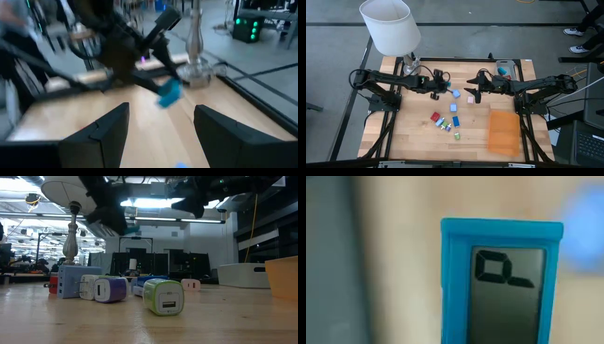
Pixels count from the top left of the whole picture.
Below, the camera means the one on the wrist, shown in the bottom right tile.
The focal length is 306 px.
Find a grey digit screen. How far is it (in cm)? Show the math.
Pixel: (502, 317)
Edges: (470, 318), (538, 322)
Apparent size = √((538 − 470)² + (322 − 318)²) = 68 px
True size ≈ 2.0 cm
Distance = focal length × true size / apparent size = 306 × 2.0 / 68 = 9.0 cm
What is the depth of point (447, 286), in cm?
8.7
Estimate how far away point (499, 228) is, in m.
0.082
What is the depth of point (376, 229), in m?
0.419
